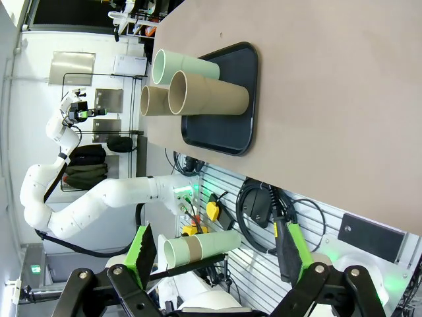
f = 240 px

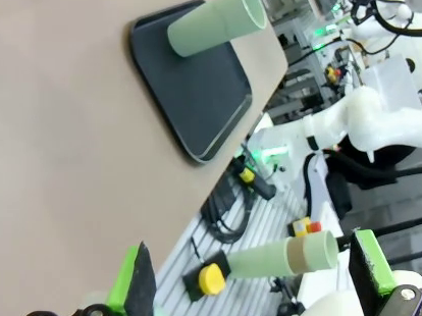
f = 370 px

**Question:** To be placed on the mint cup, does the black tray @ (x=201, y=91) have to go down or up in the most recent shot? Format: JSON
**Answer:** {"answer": "up"}

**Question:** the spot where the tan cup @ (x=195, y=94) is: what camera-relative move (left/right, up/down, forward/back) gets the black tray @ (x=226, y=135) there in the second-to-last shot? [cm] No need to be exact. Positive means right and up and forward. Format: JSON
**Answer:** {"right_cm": -7, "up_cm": 6, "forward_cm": -16}

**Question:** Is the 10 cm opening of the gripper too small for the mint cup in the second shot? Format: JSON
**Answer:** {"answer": false}

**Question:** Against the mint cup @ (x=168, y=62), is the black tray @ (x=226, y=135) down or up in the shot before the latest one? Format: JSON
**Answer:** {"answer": "down"}

